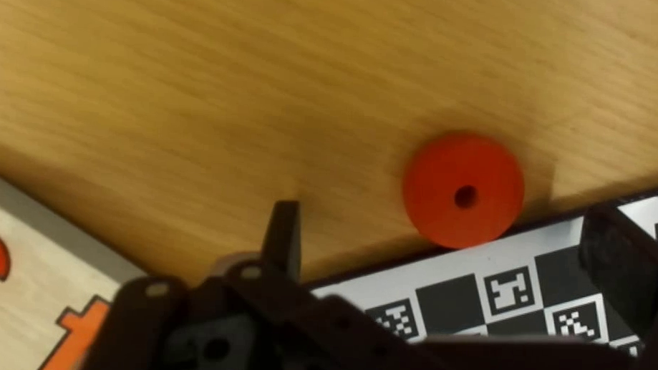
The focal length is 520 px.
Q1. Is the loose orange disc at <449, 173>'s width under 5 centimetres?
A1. yes

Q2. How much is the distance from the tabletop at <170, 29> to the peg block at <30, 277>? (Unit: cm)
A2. 8.1

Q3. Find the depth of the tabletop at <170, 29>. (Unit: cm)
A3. 14.5

